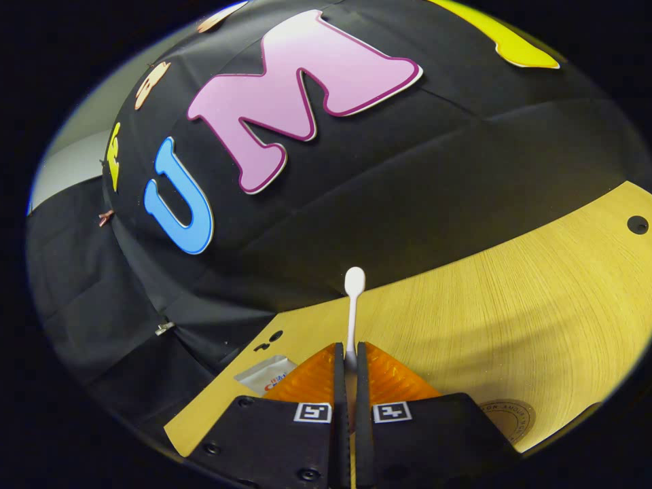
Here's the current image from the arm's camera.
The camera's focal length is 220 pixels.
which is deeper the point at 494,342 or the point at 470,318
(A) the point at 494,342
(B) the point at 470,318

(B)

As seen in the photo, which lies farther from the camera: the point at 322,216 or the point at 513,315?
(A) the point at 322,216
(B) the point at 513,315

(A)

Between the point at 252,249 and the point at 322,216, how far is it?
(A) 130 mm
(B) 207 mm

(B)

